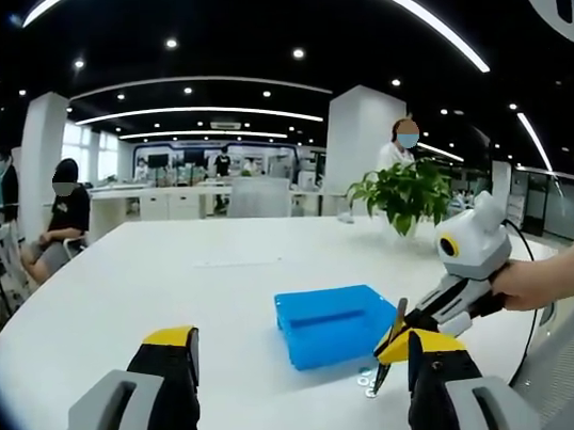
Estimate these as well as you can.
Can you see whether pixel (x=369, y=201) or pixel (x=221, y=338) is farther from the camera? pixel (x=369, y=201)
Distance between pixel (x=337, y=166) and pixel (x=399, y=240) please
Report lengths in mm. A rough figure will do. about 2878 mm
Estimate the camera's range to pixel (x=337, y=166). Report lengths in mm. A rough figure will do. about 3554 mm
depth of pixel (x=399, y=240)
Report lengths in mm. A rough figure will do. about 841 mm
What is the depth value of pixel (x=244, y=273) (mm)? A rough figure will do. about 529 mm
